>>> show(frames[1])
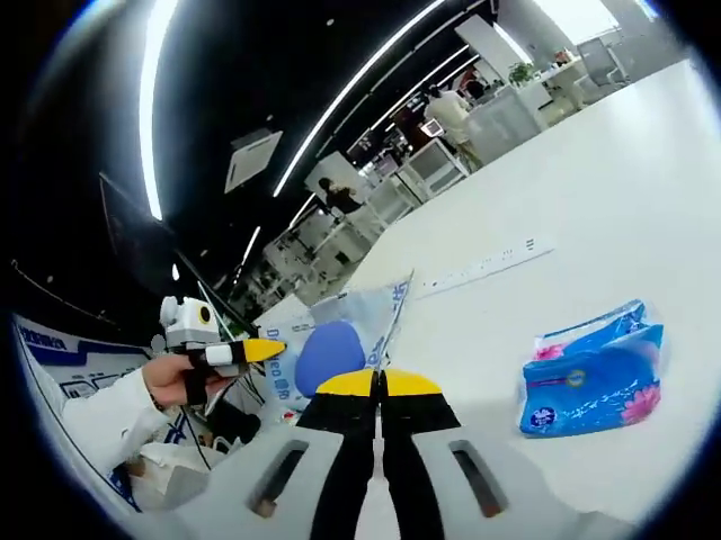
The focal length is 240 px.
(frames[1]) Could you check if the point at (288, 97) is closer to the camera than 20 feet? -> Yes.
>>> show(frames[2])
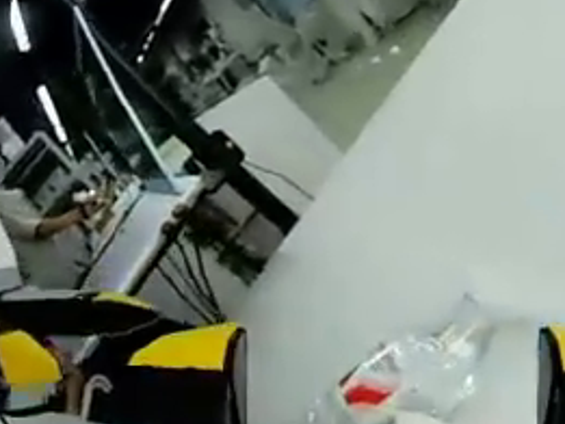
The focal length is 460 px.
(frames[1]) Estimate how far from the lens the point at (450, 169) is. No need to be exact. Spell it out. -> Seven feet.
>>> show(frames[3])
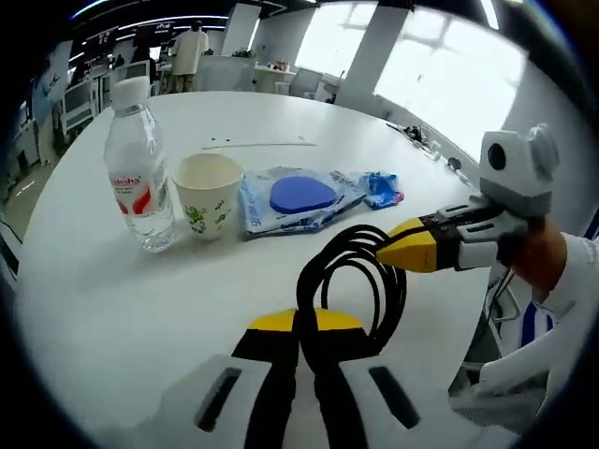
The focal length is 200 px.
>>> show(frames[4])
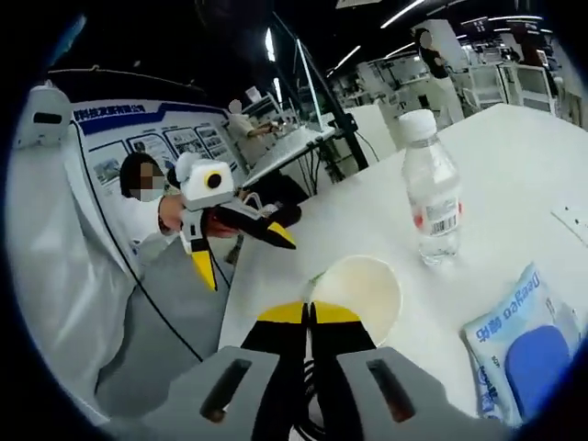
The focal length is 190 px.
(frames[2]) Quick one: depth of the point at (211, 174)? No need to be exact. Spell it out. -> Two feet.
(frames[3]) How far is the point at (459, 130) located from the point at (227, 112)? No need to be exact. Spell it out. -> Eight feet.
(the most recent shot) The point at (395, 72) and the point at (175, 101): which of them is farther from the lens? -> The point at (395, 72).
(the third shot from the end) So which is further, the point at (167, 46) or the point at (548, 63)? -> The point at (167, 46).
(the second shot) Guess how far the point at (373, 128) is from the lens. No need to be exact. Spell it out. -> Two feet.
